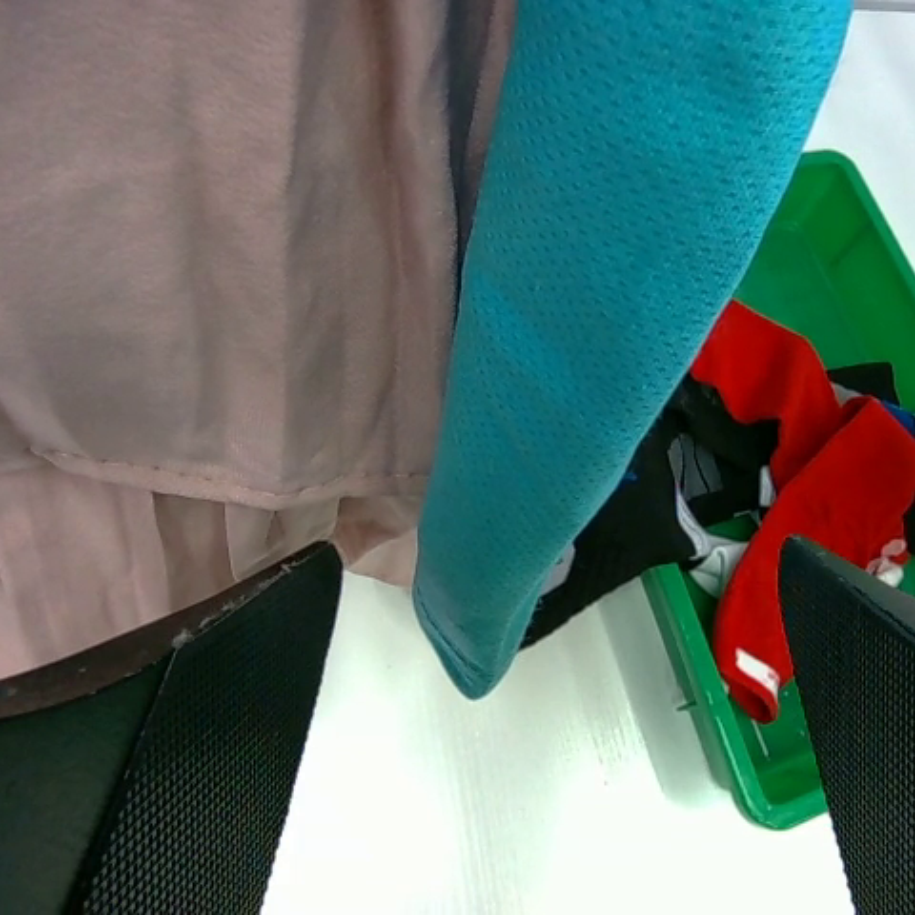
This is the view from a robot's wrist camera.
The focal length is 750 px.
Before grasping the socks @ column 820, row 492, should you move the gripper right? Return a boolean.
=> true
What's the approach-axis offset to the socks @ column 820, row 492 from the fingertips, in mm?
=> 172 mm
